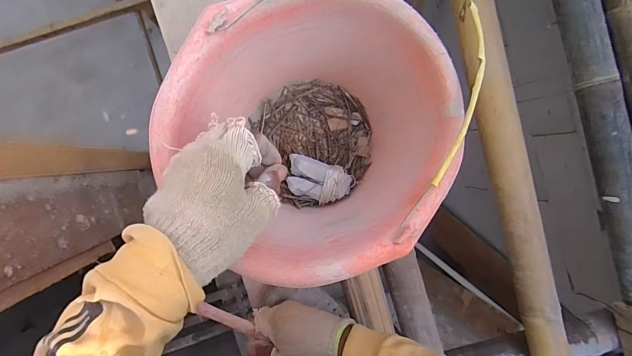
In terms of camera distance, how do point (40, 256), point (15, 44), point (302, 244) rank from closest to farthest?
point (302, 244) → point (40, 256) → point (15, 44)

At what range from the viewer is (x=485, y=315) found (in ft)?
5.21

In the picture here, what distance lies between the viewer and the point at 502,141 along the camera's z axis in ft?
1.89

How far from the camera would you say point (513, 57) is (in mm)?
1351

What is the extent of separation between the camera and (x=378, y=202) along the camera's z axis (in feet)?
1.36

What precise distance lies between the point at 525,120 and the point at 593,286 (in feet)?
2.10

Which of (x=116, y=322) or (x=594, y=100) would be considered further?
(x=594, y=100)

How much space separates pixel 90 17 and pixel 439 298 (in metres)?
2.15

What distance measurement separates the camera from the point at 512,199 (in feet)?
1.89

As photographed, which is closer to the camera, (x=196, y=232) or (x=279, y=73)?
(x=196, y=232)

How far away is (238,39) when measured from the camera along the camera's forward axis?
1.160ft

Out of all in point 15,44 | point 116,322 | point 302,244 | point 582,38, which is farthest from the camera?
point 15,44

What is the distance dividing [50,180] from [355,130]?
0.47 meters

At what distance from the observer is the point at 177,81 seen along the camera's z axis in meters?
0.33

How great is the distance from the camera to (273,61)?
43.9 centimetres

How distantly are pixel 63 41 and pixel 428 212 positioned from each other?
2422mm

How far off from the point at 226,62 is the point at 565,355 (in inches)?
26.48

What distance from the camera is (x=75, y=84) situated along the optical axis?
2.09 metres

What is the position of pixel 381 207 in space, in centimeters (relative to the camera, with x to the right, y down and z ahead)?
(7.3, 3.2, 39.9)

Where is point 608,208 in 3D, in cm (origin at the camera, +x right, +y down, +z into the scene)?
(50.3, 5.2, 61.8)

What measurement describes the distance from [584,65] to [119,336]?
0.73 metres

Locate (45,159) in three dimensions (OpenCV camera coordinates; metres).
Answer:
(-0.423, -0.029, 0.561)
